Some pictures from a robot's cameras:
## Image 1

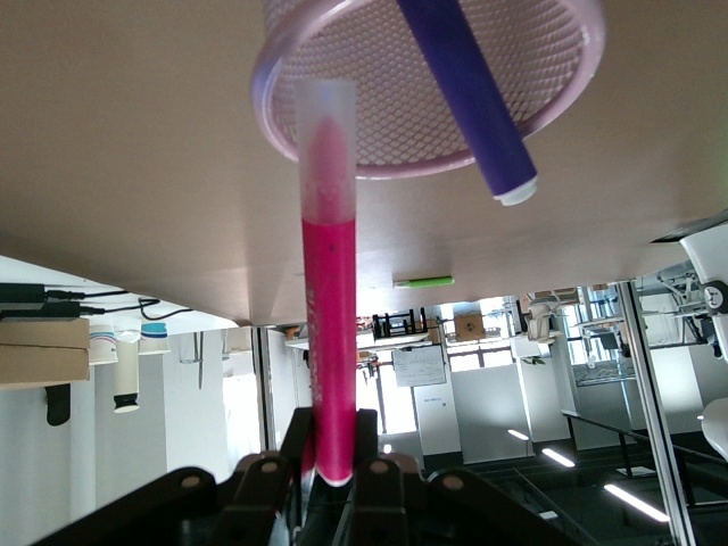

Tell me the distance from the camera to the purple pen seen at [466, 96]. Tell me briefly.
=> It's about 12.5 cm away.
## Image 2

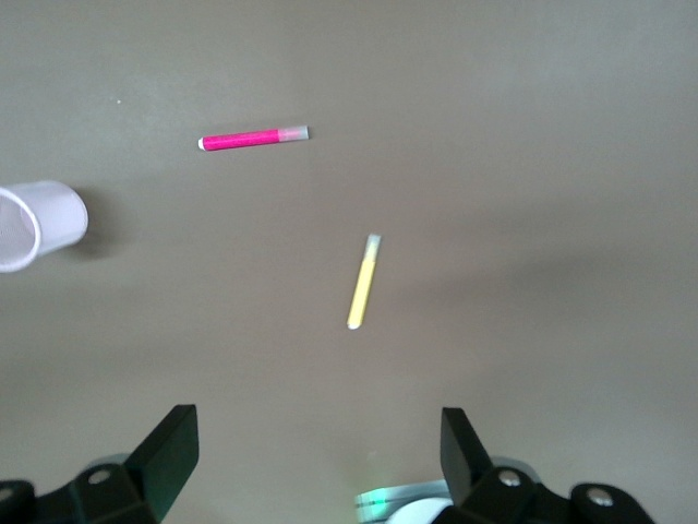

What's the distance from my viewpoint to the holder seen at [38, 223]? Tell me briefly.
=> The camera is 44.4 cm from the holder seen at [38, 223].
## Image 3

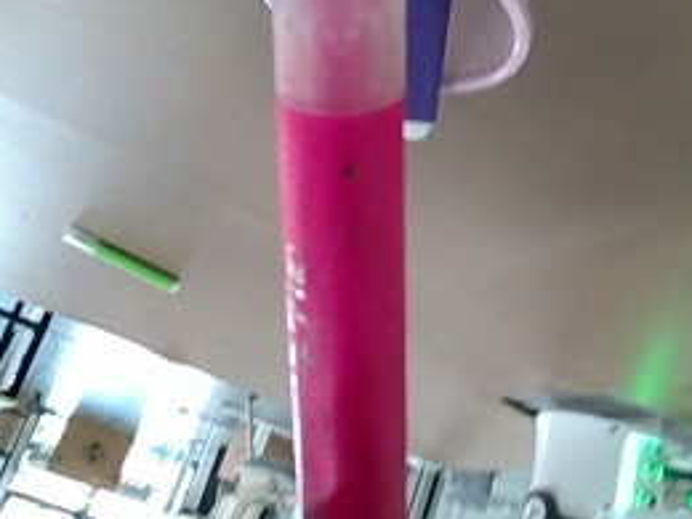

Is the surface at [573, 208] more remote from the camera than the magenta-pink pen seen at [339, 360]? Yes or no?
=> yes
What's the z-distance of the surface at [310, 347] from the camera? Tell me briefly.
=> The surface at [310, 347] sits about 13.0 cm away.
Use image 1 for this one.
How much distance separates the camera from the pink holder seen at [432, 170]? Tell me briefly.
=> I'd say 16.0 cm.
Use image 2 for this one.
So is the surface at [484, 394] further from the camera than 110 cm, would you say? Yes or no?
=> no
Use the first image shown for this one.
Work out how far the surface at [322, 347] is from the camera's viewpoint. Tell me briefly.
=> 12.7 cm or so.
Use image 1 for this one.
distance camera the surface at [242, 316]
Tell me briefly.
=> 116.4 cm.
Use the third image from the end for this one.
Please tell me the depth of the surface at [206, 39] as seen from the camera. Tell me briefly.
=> Roughly 21.4 cm from the viewpoint.
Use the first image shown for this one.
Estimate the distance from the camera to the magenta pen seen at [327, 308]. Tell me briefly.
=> That's 12.1 cm.
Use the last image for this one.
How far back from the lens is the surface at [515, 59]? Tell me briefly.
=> Roughly 31.2 cm.
